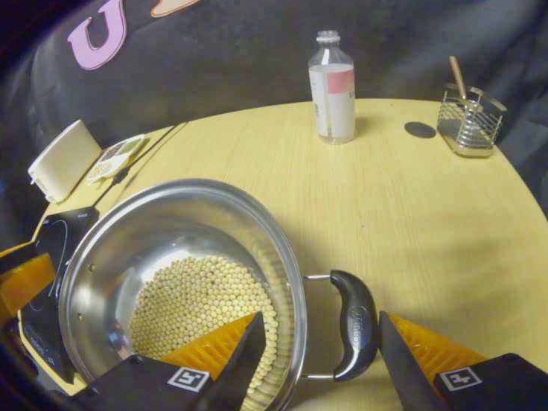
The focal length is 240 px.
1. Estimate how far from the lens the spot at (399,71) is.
About 36.2 cm from the camera.
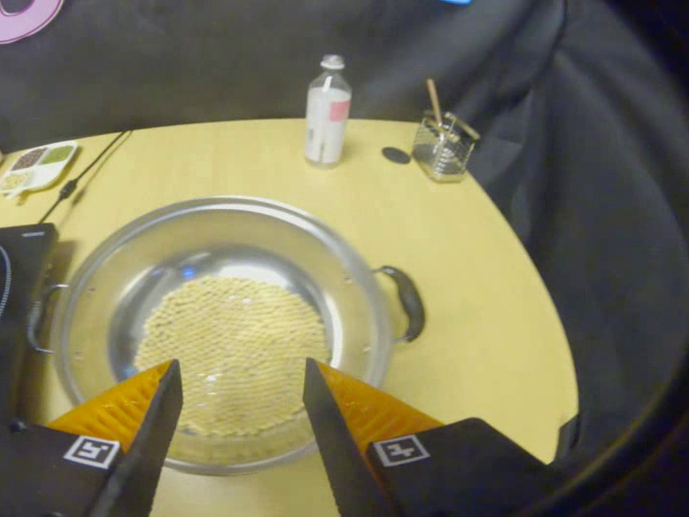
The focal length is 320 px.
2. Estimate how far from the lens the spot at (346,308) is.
About 28.5 cm from the camera.
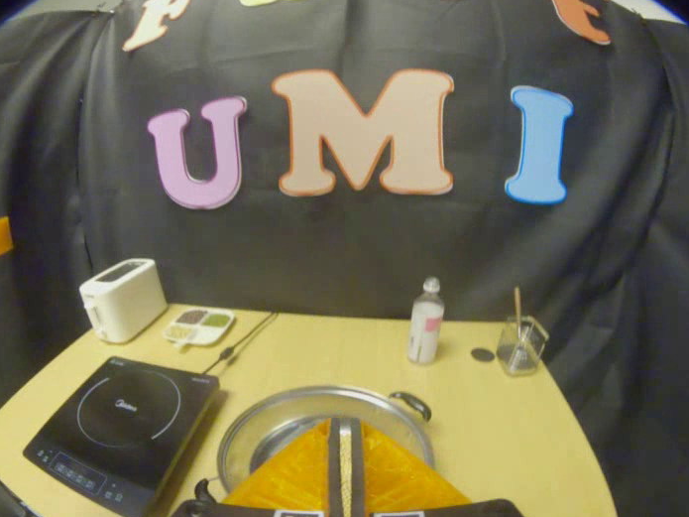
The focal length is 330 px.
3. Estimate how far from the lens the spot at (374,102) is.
About 59.0 cm from the camera.
